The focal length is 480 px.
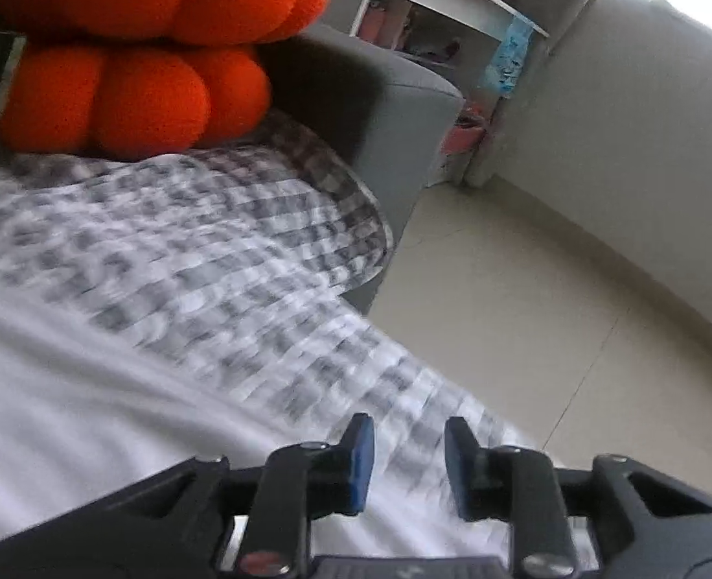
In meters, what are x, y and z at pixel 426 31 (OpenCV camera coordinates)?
(0.227, -0.910, 1.506)

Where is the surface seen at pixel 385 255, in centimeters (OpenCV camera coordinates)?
(3.1, -3.7, 52.0)

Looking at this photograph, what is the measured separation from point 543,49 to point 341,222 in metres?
1.520

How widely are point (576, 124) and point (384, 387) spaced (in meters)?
1.778

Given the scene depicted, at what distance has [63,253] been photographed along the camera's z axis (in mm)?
257

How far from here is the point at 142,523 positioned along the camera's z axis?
0.217 feet

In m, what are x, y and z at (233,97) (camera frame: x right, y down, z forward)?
(-0.126, -0.192, 0.446)

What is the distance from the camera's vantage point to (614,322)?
1384 mm

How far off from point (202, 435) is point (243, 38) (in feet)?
1.263

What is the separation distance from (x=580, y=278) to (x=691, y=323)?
0.548 m

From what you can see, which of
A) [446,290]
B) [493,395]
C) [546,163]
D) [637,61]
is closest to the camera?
[493,395]

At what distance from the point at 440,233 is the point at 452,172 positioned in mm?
464

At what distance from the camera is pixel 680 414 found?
107.8 cm

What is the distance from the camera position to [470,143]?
5.760ft

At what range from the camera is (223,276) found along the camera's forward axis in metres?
0.301

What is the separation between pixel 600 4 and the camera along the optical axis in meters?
1.461

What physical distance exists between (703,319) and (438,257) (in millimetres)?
1158

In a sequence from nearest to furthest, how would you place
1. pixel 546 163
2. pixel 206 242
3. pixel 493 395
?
1. pixel 206 242
2. pixel 493 395
3. pixel 546 163

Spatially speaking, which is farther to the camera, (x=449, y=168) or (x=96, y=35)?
(x=449, y=168)

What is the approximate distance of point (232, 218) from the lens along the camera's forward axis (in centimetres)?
39.3

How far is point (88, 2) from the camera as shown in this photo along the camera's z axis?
0.312 meters

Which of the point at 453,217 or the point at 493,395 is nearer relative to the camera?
the point at 493,395
